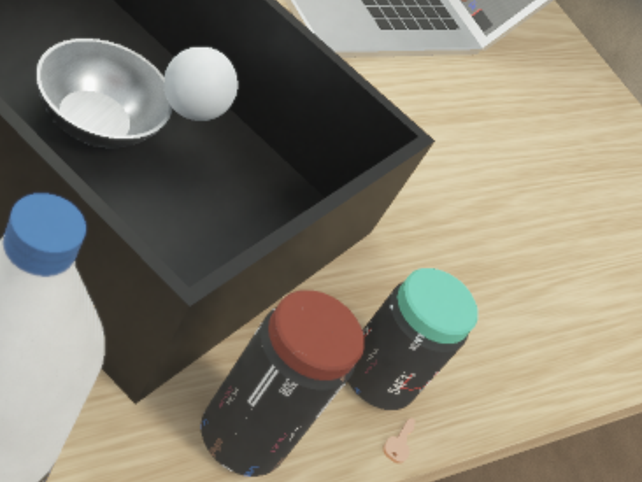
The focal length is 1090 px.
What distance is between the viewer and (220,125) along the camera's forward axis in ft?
3.202

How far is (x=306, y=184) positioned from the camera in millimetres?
972

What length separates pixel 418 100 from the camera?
3.699 feet

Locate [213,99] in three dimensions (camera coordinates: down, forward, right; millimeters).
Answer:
(-114, 875, -87)

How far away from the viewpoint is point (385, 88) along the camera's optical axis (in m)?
1.118

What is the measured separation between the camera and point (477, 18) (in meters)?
1.230

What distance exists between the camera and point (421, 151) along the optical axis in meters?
0.880

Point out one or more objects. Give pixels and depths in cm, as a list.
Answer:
- ball (200, 83): 86.8 cm
- jar (281, 382): 67.7 cm
- bowl (102, 92): 93.3 cm

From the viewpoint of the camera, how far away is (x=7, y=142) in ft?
2.368

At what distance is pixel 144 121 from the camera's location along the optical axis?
0.919 metres
